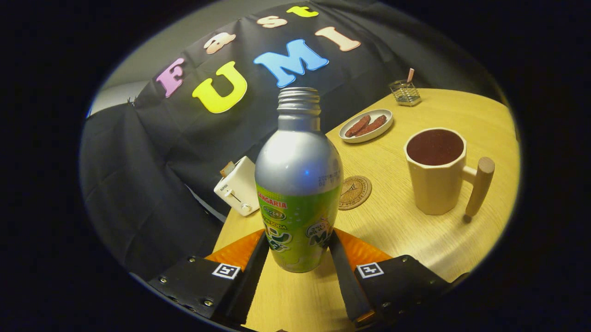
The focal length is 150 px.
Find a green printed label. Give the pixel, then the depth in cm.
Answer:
(299, 216), 9.3 cm

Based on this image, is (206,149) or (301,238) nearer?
(301,238)

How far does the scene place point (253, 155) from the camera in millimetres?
781

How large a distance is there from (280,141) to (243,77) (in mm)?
809

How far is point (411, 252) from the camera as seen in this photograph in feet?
0.41

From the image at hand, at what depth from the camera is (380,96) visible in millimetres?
695

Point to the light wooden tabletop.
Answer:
[416, 239]

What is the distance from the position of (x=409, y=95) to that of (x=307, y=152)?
23.21 inches

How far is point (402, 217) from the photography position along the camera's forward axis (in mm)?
176

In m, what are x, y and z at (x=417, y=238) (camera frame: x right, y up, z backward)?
(0.154, -0.100, -0.135)

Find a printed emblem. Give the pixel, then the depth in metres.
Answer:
(355, 192), 0.282 metres

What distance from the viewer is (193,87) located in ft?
1.87

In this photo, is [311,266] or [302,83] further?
[302,83]

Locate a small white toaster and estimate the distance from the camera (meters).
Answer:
[238,187], 0.433 meters

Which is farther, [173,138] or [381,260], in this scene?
[173,138]

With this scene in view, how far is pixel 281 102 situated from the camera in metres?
0.09

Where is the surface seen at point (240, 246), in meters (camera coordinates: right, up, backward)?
(-0.049, -0.071, -0.104)

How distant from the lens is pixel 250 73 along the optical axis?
60.1cm

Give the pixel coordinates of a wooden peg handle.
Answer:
(480,187)

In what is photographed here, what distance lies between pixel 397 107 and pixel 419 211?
20.13 inches

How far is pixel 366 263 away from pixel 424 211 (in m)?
0.15

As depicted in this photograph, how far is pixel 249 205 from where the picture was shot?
46.2 centimetres

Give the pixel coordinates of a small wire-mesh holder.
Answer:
(405, 92)
